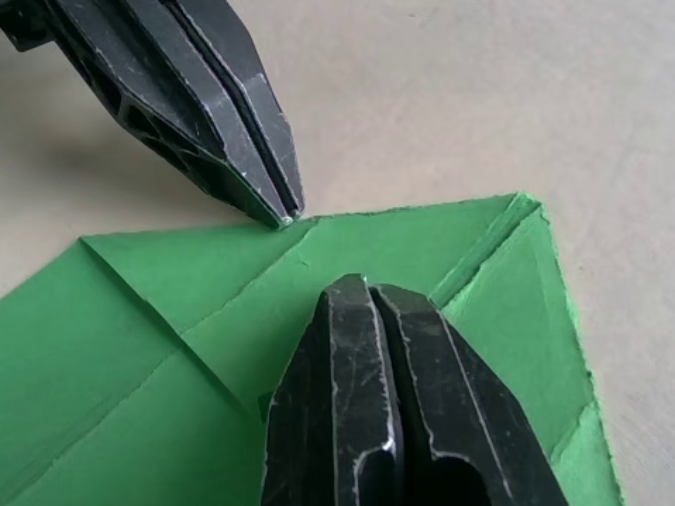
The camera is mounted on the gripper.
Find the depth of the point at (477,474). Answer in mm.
I'd say 58 millimeters.
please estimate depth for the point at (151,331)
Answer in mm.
Depth: 111 millimeters.
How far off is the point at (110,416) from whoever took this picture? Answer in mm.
Its depth is about 102 millimeters.
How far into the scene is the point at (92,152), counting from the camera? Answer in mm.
Looks like 136 millimeters.
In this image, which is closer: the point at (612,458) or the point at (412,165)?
Closer: the point at (612,458)
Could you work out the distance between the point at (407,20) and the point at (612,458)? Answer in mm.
That's roughly 122 millimeters.
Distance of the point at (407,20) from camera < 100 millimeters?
no
